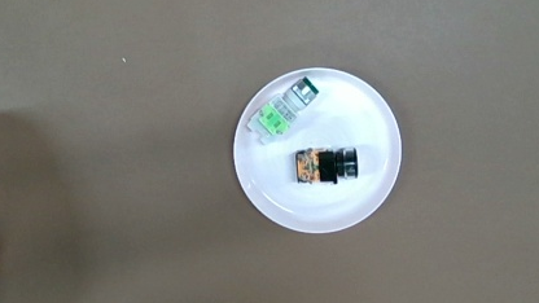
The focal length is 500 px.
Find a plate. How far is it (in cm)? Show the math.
Pixel: (347, 117)
Edges: (233, 150), (401, 150)
Size in the image = 401 - 233 = 168 px
Actual size ≈ 18.5 cm
Depth = focal length · actual size / size in the image = 500 · 18.5 / 168 = 55.1 cm
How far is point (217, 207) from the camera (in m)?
0.586
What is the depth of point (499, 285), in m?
0.584
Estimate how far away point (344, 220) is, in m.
0.570
